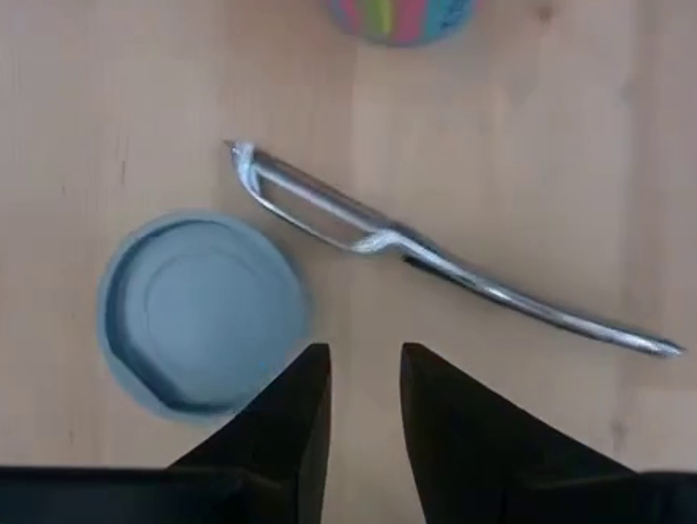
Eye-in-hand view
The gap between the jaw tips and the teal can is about 0.105 m.
